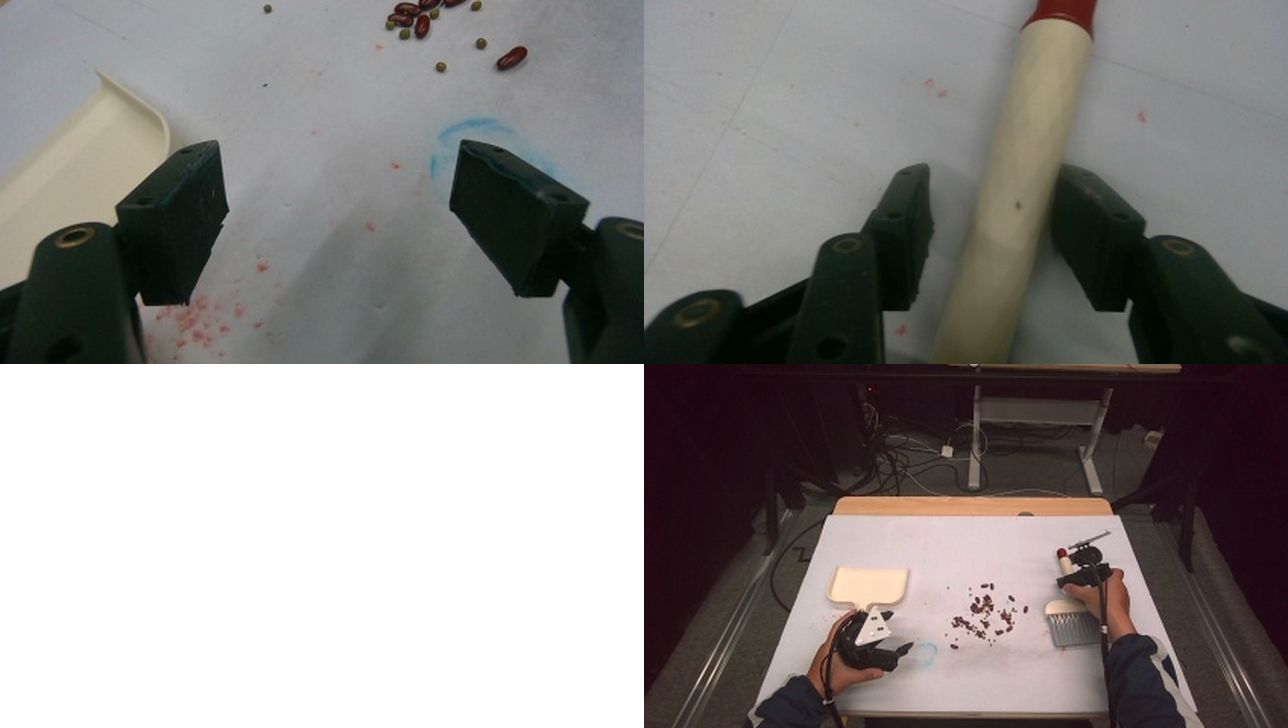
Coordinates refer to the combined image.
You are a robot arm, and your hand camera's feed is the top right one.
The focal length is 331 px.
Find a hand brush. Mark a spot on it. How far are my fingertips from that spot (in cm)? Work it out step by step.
Where the fingertips would meet: pixel (991, 201), depth ≈ 11.2 cm
Hand brush: pixel (1024, 183), depth ≈ 8.6 cm
Ahead = object depth − fingertip depth = 8.6 − 11.2 = -2.6 cm
Right of the fingertips ≈ 0.7 cm
Down from the fingertips ≈ -0.6 cm
Straight-line distance = √(ahead² + right² + down²) = √((-2.6)² + 0.7² + (-0.6)²) = 2.8 cm
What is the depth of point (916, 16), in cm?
12.6
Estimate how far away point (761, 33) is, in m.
0.124
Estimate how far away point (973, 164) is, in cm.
11.6
